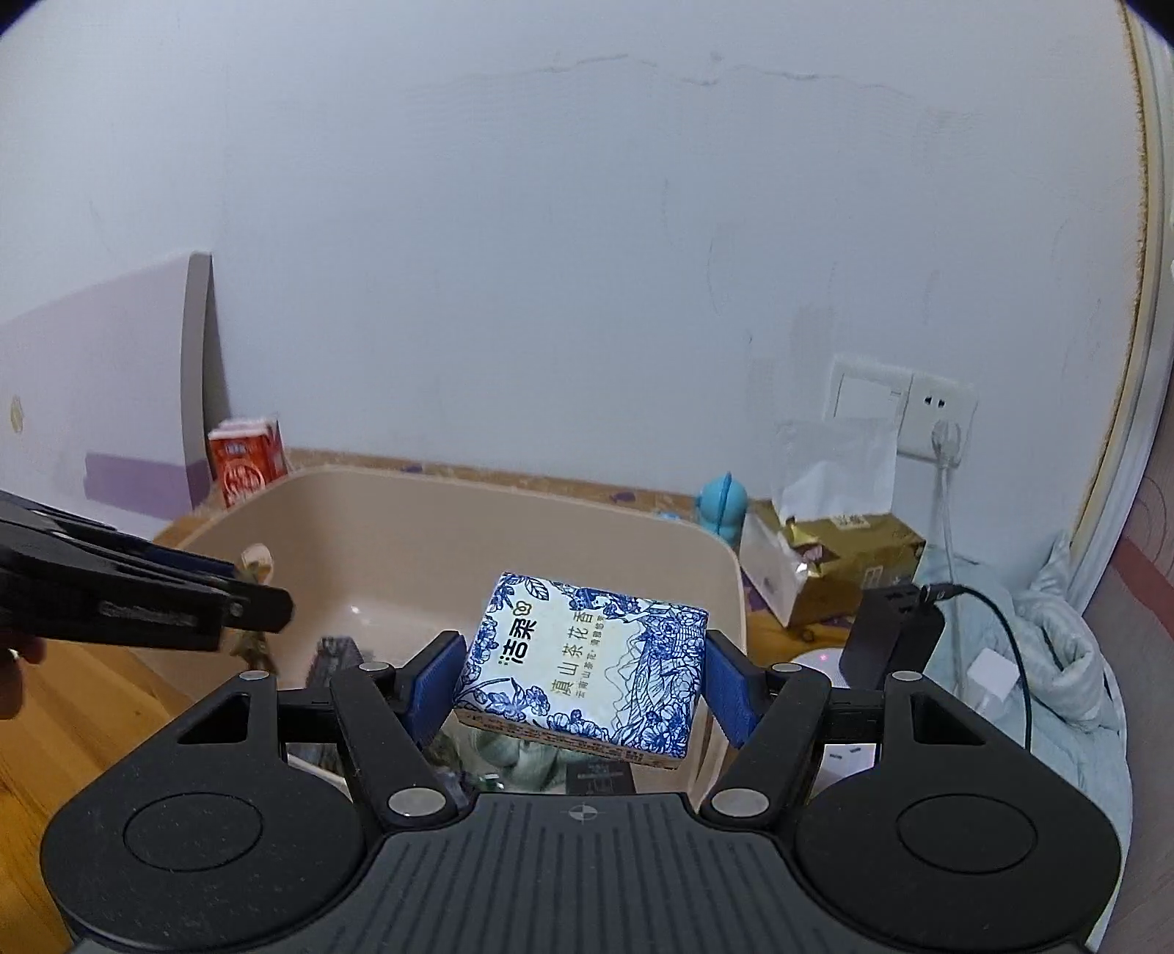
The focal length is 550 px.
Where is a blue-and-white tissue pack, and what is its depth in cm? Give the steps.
Location: (572, 667)
Edge pixels: (566, 748), (597, 589)
Size in the image = √((597 - 566)² + (748 - 589)²) = 162 px
True size ≈ 3.9 cm
Depth = focal length · true size / size in the image = 550 · 3.9 / 162 = 13.2 cm
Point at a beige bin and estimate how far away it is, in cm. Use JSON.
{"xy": [381, 558], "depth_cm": 36.3}
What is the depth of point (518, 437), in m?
0.596
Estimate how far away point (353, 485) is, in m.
0.342
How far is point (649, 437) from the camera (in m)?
0.564
